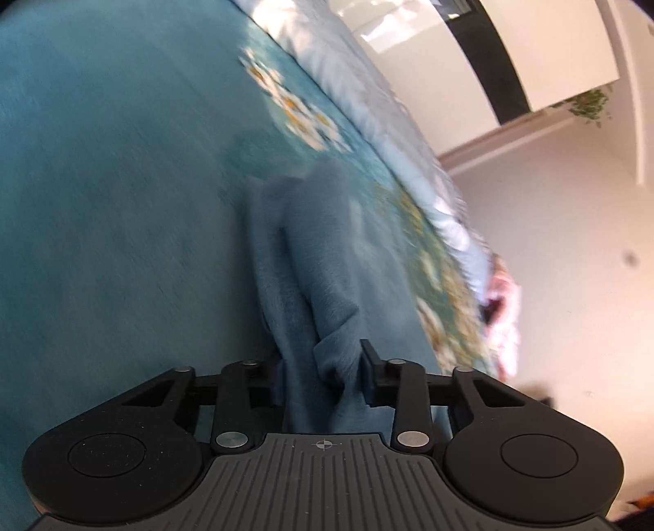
<question>Can you tell how far the teal flowered bedspread seen at <106, 172> is from the camera? (Unit: centimetres)</question>
<answer>It's about 12 centimetres away.</answer>
<question>Can you tell how far the folded blue-grey fleece garment seen at <323, 253> is from the camera? (Unit: centimetres)</question>
<answer>It's about 16 centimetres away.</answer>
<question>Can you tell how far the pale grey flowered quilt seen at <368, 94> is from the camera? (Unit: centimetres)</question>
<answer>It's about 54 centimetres away.</answer>
<question>Can you tell how far the spot at pixel <473, 221> is from the camera? (Unit: centimetres)</question>
<answer>It's about 277 centimetres away.</answer>
